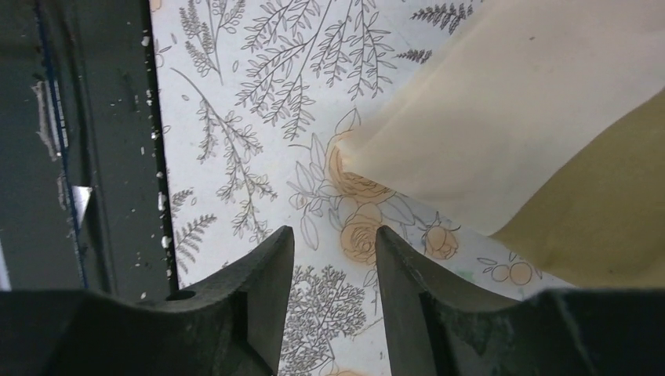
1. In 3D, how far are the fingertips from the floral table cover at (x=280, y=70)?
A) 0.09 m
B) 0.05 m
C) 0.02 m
A
